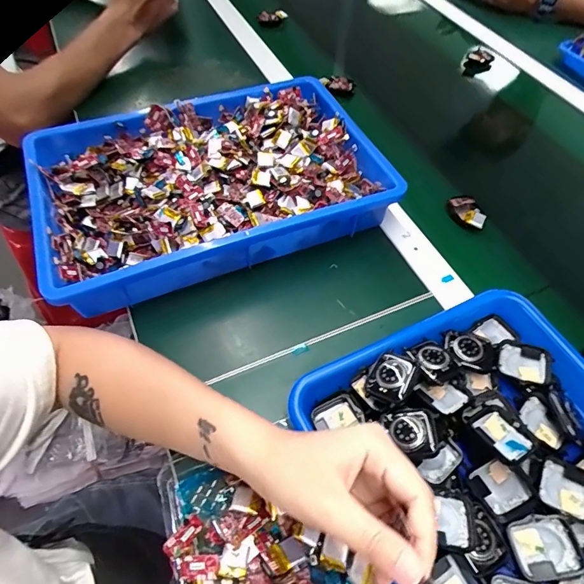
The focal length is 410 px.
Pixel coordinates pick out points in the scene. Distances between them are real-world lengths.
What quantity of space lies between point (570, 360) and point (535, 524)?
0.149 metres

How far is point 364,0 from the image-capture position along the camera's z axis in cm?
125.2

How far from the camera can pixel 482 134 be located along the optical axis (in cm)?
142.7

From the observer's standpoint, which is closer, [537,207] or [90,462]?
[90,462]

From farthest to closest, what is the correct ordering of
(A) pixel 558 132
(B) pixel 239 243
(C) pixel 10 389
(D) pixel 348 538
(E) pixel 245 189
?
(A) pixel 558 132, (E) pixel 245 189, (B) pixel 239 243, (C) pixel 10 389, (D) pixel 348 538

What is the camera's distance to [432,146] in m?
1.471

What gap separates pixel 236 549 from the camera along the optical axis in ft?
0.920

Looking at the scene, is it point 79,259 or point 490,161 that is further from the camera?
point 490,161

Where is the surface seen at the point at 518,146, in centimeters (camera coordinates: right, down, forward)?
(77.6, -49.9, 140.5)

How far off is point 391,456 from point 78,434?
2.680 ft

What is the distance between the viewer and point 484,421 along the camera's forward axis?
313 millimetres

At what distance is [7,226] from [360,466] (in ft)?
3.238

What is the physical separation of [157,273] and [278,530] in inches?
9.25

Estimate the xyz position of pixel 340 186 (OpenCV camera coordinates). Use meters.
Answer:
(0.054, -0.119, 0.464)

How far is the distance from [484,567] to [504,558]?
1.5cm

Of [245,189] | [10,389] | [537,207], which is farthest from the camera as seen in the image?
[537,207]

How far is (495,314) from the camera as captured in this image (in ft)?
1.250

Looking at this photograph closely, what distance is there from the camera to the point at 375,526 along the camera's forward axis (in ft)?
0.680

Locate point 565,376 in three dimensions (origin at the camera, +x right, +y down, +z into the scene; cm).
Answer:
(24.4, 7.5, 36.4)

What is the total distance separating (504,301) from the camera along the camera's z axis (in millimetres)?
376

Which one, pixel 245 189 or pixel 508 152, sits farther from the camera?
pixel 508 152

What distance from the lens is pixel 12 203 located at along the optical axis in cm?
85.4

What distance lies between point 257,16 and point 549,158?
43.41 inches
